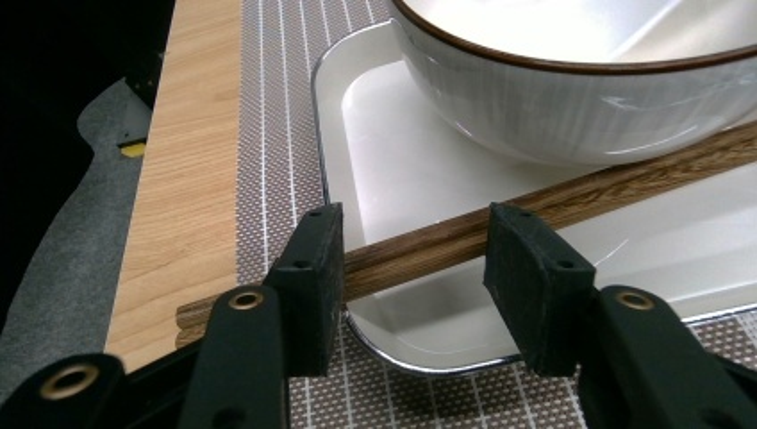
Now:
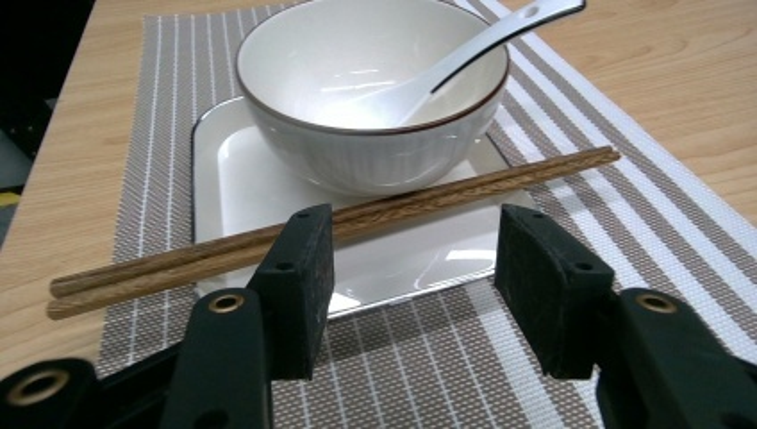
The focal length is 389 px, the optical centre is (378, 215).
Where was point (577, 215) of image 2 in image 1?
out of view
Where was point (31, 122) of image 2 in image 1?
[149, 77]
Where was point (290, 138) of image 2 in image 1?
[483, 85]
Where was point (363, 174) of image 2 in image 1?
[599, 138]
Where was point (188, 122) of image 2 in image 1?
[301, 66]
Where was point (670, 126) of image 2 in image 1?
out of view
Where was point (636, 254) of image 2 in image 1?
out of view
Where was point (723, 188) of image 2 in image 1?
out of view
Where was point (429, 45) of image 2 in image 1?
out of view
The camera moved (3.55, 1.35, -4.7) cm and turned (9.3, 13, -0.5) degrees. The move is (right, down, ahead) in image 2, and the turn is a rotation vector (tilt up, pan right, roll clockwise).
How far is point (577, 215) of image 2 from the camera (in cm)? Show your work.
In image 1: out of view, so can't triangulate
Depth ≈ 19.8 cm
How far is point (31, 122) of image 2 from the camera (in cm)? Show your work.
In image 1: (149, 77)
Lens distortion: small
Without the rotation = (149, 77) rotated by (-9.3, -13, 0.5) degrees = (26, 124)
Parallax in x = 26 - 31 = -5 px, too small to triangulate
Depth ≈ 99.0 cm
